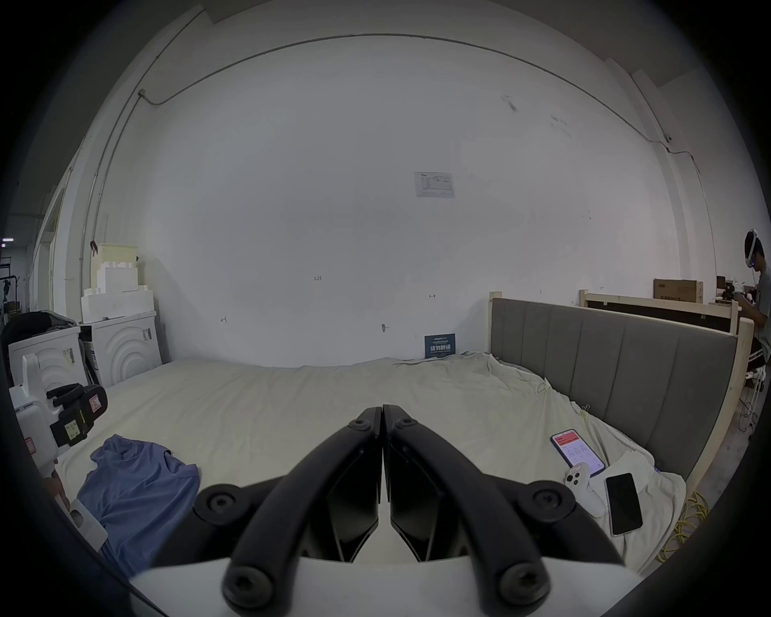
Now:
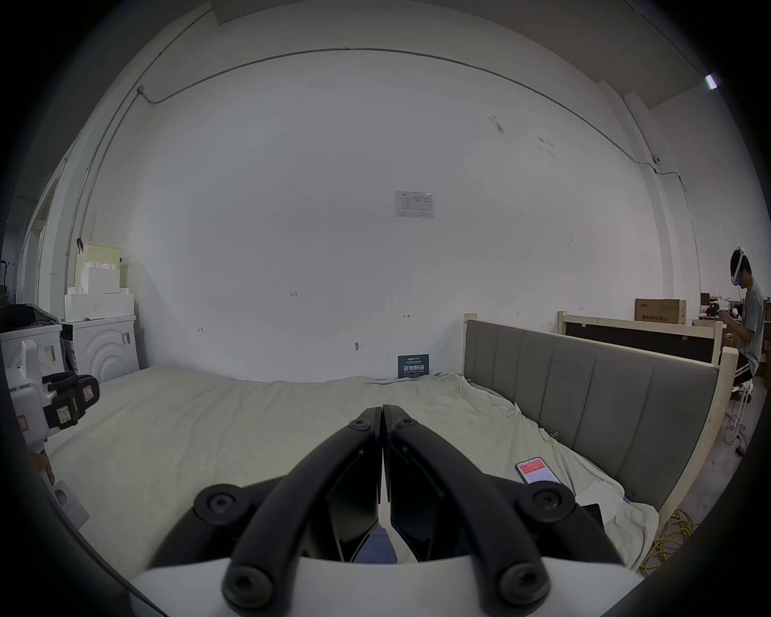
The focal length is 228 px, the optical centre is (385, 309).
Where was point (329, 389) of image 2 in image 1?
[358, 371]
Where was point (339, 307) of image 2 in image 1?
[365, 289]
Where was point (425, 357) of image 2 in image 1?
[452, 336]
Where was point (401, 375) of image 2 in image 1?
[429, 355]
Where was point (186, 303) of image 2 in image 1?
[208, 294]
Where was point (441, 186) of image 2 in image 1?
[459, 165]
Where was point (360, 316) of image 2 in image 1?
[386, 297]
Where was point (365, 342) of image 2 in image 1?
[391, 323]
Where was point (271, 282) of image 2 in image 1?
[295, 267]
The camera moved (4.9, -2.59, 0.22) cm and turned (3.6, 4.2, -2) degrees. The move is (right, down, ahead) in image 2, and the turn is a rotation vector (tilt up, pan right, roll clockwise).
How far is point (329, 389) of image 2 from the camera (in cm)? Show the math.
Match in image 1: (358, 371)
Lens distortion: small
Corrected for the turn = (358, 371) rotated by (-3.6, -4.2, 2) degrees = (338, 386)
Shift in x = 338 - 329 = 9 px, too small to triangulate
Depth ≈ 100.3 cm
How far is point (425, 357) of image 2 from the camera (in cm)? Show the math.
Match in image 1: (452, 336)
Lens distortion: small
Corrected for the turn = (452, 336) rotated by (-3.6, -4.2, 2) degrees = (434, 352)
Shift in x = 434 - 425 = 9 px, too small to triangulate
Depth ≈ 124.7 cm
